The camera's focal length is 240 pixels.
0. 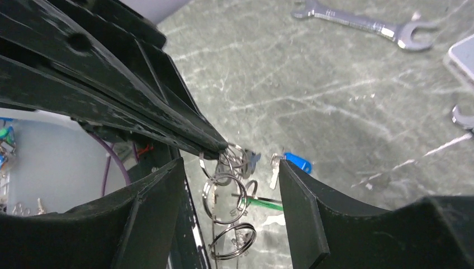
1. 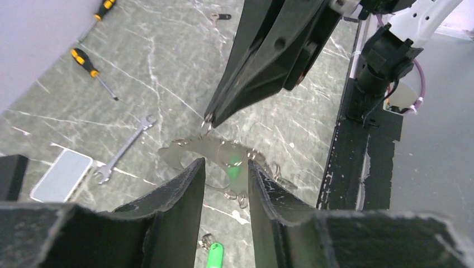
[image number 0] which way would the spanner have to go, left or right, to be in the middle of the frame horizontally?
Left

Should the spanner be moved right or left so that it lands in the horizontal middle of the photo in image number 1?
Right

